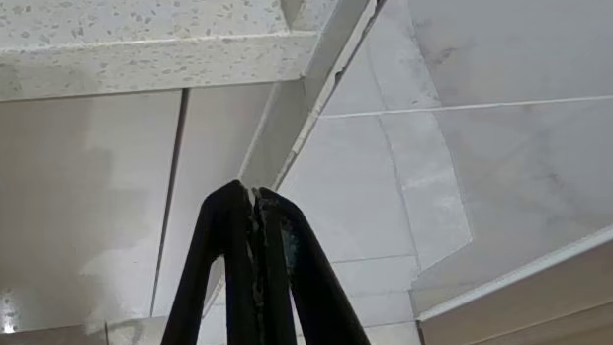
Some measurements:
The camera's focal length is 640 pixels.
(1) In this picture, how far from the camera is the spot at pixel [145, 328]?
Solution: 0.958 m
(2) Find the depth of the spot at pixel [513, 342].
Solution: 0.913 m
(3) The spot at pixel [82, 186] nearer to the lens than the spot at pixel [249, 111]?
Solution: nope
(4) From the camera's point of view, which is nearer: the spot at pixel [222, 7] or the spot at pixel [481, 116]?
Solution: the spot at pixel [222, 7]
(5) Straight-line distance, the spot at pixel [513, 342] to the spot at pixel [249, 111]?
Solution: 0.676 m
